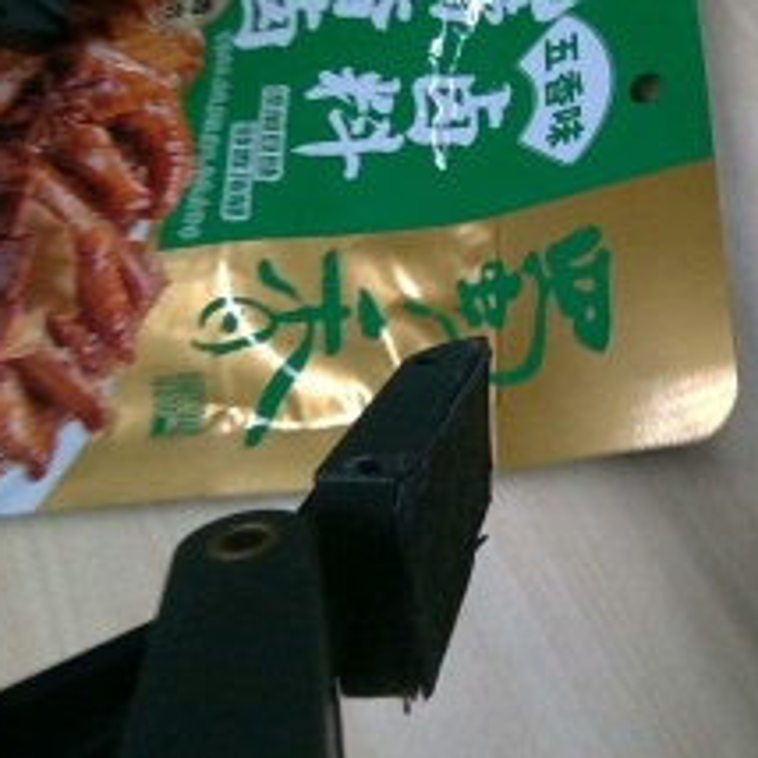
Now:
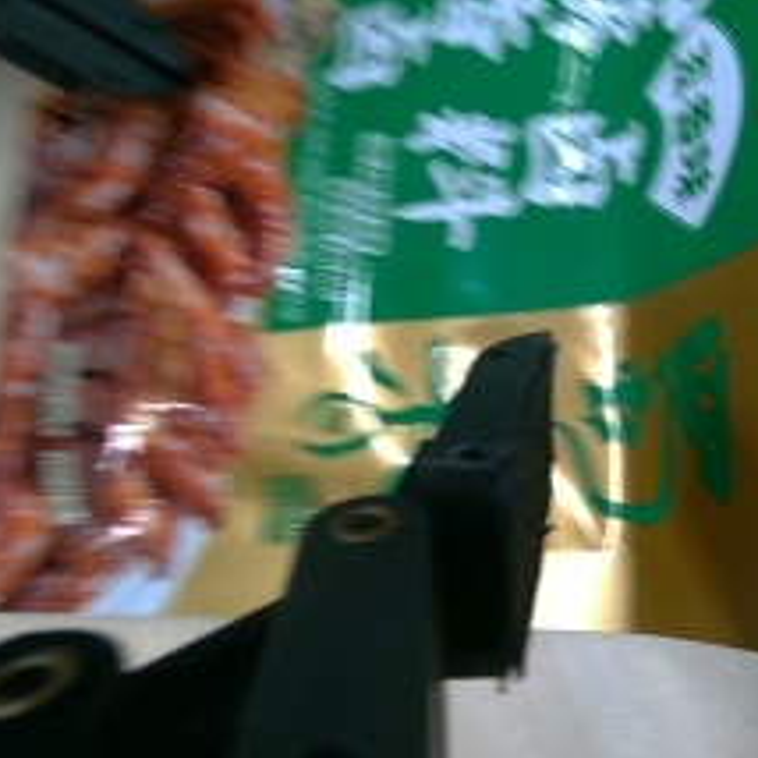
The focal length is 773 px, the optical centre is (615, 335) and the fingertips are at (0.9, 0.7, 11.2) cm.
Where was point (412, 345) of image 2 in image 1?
[304, 256]
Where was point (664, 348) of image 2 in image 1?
[536, 250]
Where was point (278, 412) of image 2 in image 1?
[171, 318]
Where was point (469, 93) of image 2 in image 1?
[360, 55]
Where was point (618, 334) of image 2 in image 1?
[490, 241]
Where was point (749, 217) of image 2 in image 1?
[620, 159]
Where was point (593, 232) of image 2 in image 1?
[466, 164]
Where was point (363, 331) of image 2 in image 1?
[258, 245]
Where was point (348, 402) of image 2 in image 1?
[242, 305]
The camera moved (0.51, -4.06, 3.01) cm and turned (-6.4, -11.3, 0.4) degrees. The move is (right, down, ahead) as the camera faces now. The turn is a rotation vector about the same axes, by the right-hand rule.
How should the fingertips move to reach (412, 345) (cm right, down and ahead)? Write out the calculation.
In image 1: (304, 256)
Lens distortion: small
Without the rotation = (304, 256) rotated by (6.4, 11.3, -0.4) degrees = (466, 176)
Shift in y = 176 - 345 = -169 px
Pixels from centre = 176 - 335 = -159 px
Depth = (focal length × move down - pixels from centre × move ahead) / shift = (773 × (-4.06) - (-159) × 3.01) / (-169) = (-3138.38 - (-478.59)) / (-169) = -2659.79 / (-169) = 15.7 cm
Right of the camera = (x - centre x) × depth / focal length = (412 - 615) × 15.7 / 773 = -4.1 cm
Down from the camera = (y - centre y) × depth / focal length = (345 - 335) × 15.7 / 773 = 0.2 cm
Offset = (right, down, depth) - fingertips = (-4.1, 0.2, 15.7) - (0.9, 0.7, 11.2) = (-5.0, -0.5, 4.5) cm
Would the fingertips close on that exact spot? no
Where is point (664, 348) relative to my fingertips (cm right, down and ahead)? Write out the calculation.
In image 1: (536, 250)
Lens distortion: small
Without the rotation = (536, 250) rotated by (6.4, 11.3, -0.4) degrees = (688, 161)
Shift in y = 161 - 348 = -187 px
Pixels from centre = 161 - 335 = -174 px
Depth = (focal length × move down - pixels from centre × move ahead) / shift = (773 × (-4.06) - (-174) × 3.01) / (-187) = (-3138.38 - (-523.74)) / (-187) = -2614.64 / (-187) = 14.0 cm
Right of the camera = (x - centre x) × depth / focal length = (664 - 615) × 14.0 / 773 = 0.9 cm
Down from the camera = (y - centre y) × depth / focal length = (348 - 335) × 14.0 / 773 = 0.2 cm
Offset = (right, down, depth) - fingertips = (0.9, 0.2, 14.0) - (0.9, 0.7, 11.2) = (0.0, -0.5, 2.8) cm
Would the fingertips close on that exact spot? no
